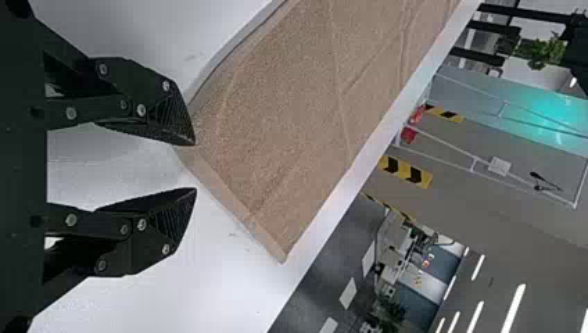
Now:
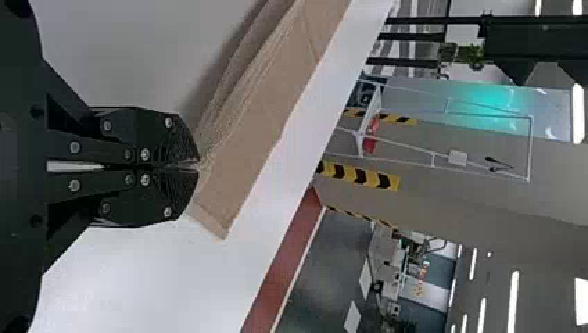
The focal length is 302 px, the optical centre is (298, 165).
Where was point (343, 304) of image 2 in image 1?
[342, 278]
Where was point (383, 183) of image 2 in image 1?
[414, 177]
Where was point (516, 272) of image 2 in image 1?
[523, 286]
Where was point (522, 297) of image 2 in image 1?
[522, 310]
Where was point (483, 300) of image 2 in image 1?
[480, 303]
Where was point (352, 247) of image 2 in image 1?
[363, 227]
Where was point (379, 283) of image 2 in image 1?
[380, 265]
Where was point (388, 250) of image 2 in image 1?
[397, 236]
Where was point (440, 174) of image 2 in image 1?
[476, 180]
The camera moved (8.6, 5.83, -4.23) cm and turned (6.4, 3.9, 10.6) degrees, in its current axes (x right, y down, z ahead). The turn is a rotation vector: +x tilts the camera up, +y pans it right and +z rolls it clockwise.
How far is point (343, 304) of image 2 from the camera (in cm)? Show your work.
In image 1: (342, 278)
Lens distortion: small
With the camera's turn undone = (342, 278) rotated by (-6.4, -3.9, -10.6) degrees = (347, 308)
Disparity in x = 347 − 343 = 4 px, too small to triangulate
Depth ≈ 533.8 cm
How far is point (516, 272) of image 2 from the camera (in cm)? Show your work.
In image 1: (523, 286)
Lens distortion: small
With the camera's turn undone = (523, 286) rotated by (-6.4, -3.9, -10.6) degrees = (522, 277)
Disparity in x = 522 − 516 = 6 px, too small to triangulate
Depth ≈ 539.2 cm
